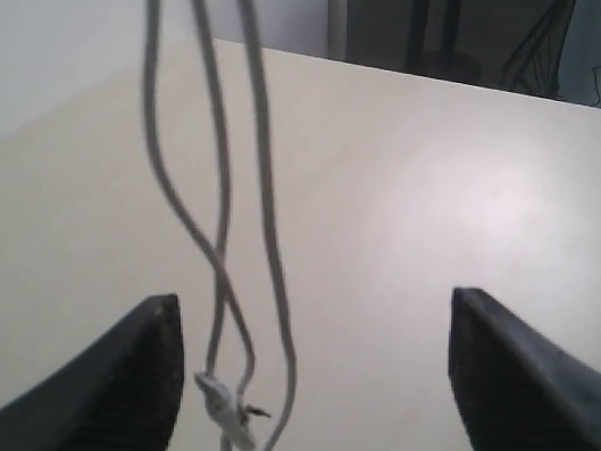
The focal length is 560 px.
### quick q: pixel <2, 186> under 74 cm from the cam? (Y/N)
Y.

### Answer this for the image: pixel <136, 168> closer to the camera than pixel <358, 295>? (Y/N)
N.

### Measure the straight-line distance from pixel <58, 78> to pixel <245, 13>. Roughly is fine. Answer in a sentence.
A string stretched from pixel <58, 78> to pixel <245, 13> would measure 43 cm.

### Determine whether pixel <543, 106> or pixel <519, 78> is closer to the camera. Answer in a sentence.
In the comparison between pixel <543, 106> and pixel <519, 78>, the closer to the camera is pixel <543, 106>.

